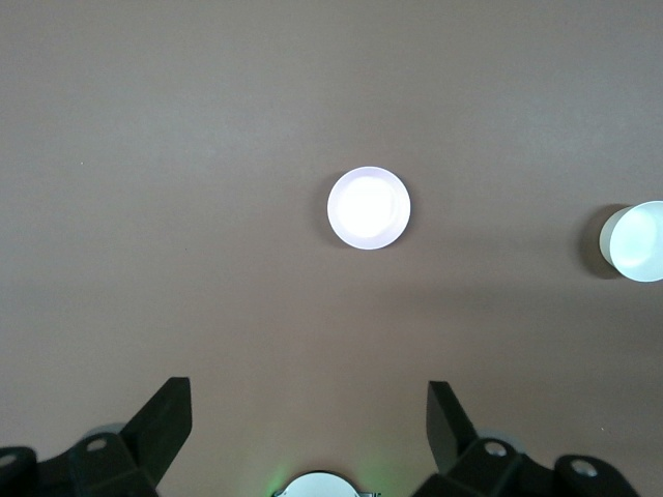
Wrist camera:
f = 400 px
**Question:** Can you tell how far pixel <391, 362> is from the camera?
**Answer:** roughly 66.1 centimetres

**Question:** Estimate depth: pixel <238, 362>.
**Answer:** roughly 66.8 centimetres

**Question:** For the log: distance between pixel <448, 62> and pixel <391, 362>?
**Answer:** roughly 47.2 centimetres

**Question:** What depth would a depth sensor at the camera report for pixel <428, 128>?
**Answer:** roughly 60.1 centimetres

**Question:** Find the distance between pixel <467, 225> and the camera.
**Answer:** roughly 62.3 centimetres

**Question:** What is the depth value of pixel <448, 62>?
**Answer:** roughly 58.5 centimetres

